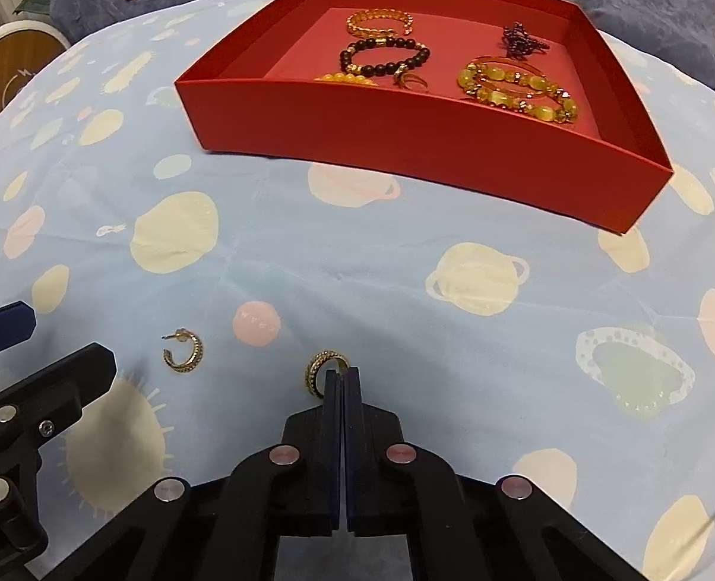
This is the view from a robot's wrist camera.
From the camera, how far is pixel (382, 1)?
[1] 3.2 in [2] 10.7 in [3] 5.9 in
[2] 10.7 in

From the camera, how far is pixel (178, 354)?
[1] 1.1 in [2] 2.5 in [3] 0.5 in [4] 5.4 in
[4] 5.4 in

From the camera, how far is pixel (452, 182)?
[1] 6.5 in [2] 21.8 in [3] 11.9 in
[1] 6.5 in

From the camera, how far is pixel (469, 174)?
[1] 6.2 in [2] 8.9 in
[1] 6.2 in

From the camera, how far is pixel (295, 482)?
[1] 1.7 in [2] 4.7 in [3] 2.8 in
[3] 2.8 in

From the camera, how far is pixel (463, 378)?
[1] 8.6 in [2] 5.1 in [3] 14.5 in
[2] 5.1 in

